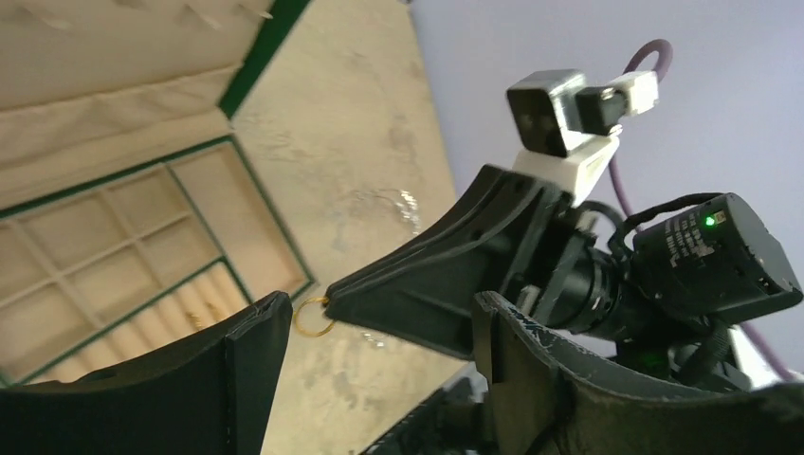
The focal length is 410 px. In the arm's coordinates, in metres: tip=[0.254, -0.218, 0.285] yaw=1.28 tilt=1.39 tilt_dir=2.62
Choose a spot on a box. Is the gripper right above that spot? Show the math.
Box: pixel (146, 242)
Spot straight below the gripper: (110, 363)
Gap right in the image ~ -0.015 m, ignoring height (the point only appears right of the landing spot because of the viewpoint)
Gap up in the image ~ 0.081 m
Image right, in the arm's axes = (cos(yaw), sin(yaw)) = (cos(1.28), sin(1.28)) = (0.287, 0.958)
Image up, in the arm's axes = (-sin(yaw), cos(yaw)) = (-0.958, 0.287)
Move = gap right * image right + gap up * image up = -0.015 * (0.287, 0.958) + 0.081 * (-0.958, 0.287) = (-0.082, 0.009) m
Goal = tip + move = (0.254, -0.218) + (-0.082, 0.009) = (0.172, -0.209) m
Distance to move = sqrt((-0.082)**2 + 0.009**2) = 0.082 m
Lined up (within 0.02 m)? 0.082 >= 0.02, so no
